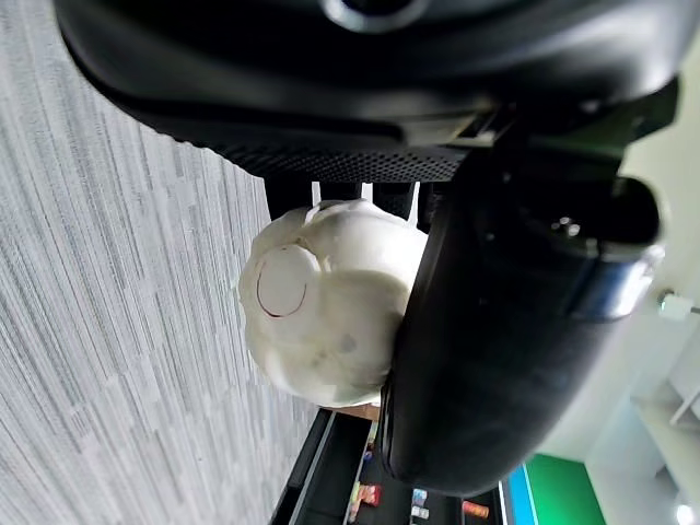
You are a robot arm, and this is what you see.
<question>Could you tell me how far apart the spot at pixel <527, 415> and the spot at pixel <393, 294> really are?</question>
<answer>0.041 m</answer>
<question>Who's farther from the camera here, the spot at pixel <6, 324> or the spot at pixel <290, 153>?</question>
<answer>The spot at pixel <6, 324></answer>
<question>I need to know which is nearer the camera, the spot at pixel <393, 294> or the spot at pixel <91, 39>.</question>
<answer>The spot at pixel <91, 39></answer>
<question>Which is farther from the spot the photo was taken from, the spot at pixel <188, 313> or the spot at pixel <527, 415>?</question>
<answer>The spot at pixel <188, 313></answer>
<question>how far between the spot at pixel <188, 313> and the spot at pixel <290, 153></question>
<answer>1.264 m</answer>
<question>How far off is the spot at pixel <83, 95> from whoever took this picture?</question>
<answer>0.717 m</answer>
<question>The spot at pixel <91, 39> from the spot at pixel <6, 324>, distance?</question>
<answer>0.928 m</answer>
